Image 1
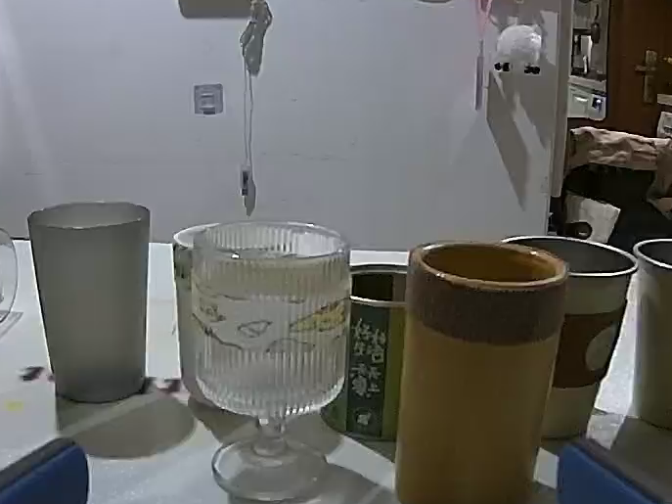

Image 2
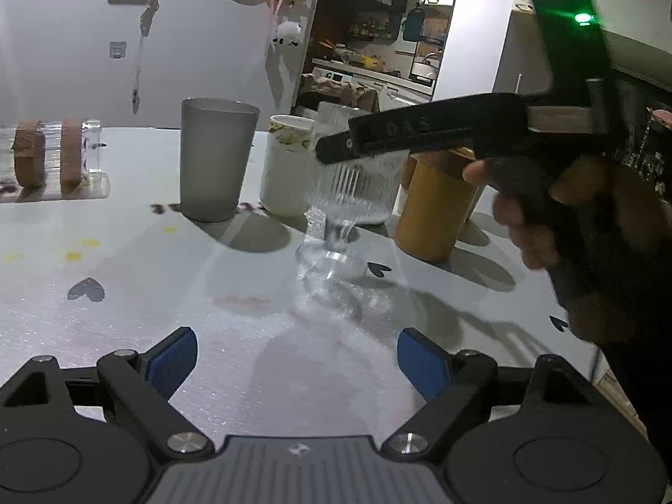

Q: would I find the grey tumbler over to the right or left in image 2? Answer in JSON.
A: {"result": "left"}
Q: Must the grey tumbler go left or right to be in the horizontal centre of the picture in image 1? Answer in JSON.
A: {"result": "right"}
